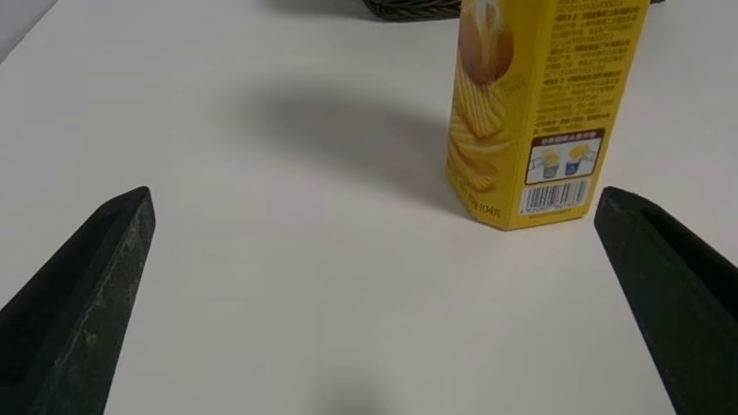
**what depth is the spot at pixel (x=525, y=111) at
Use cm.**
24.4 centimetres.

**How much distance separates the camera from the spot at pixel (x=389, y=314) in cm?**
24.9 centimetres.

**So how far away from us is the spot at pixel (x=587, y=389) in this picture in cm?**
22.5 centimetres.

